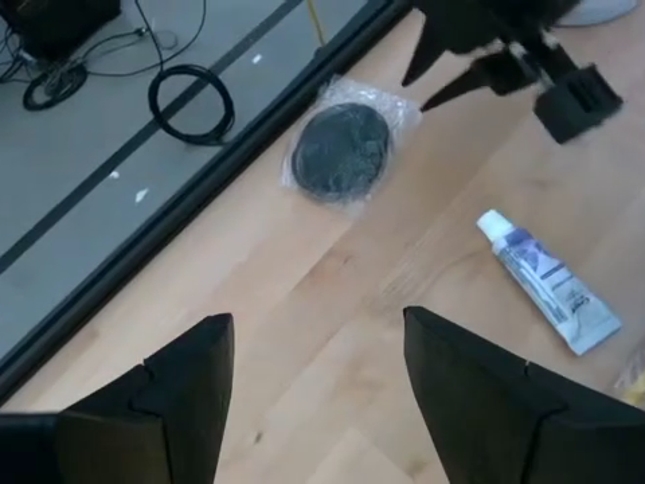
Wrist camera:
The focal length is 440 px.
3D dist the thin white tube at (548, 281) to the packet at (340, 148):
18.2 centimetres
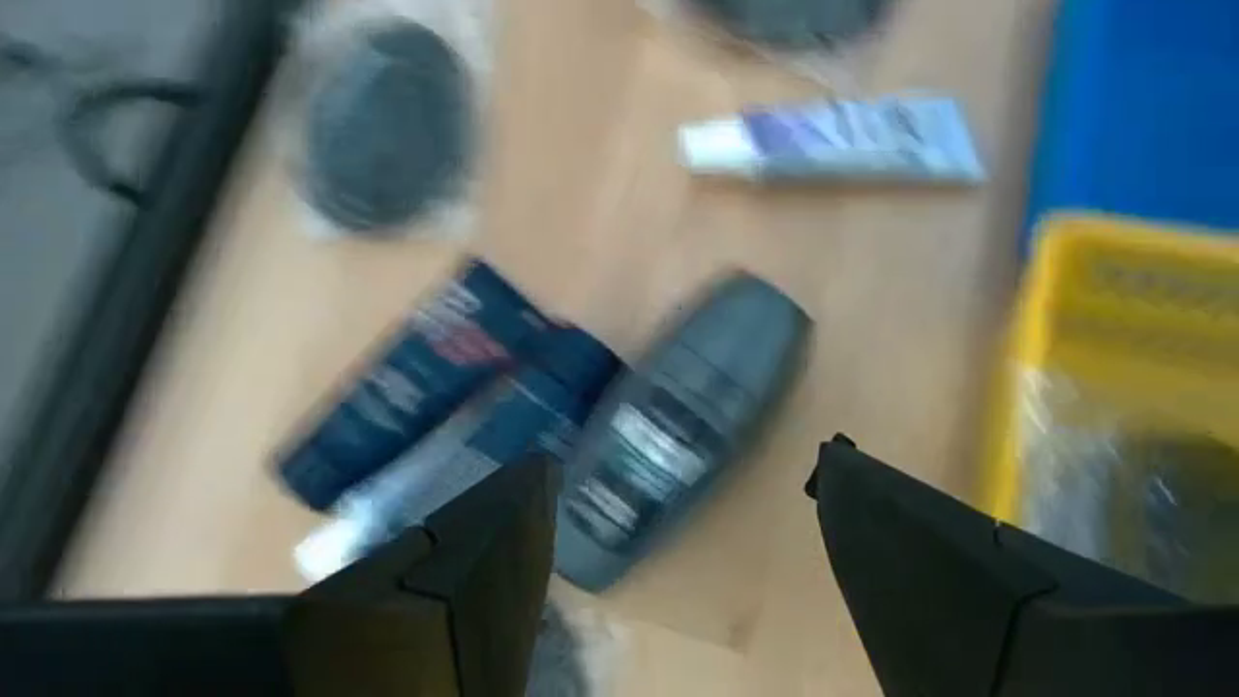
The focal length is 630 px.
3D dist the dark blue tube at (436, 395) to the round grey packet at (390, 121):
12.0 centimetres
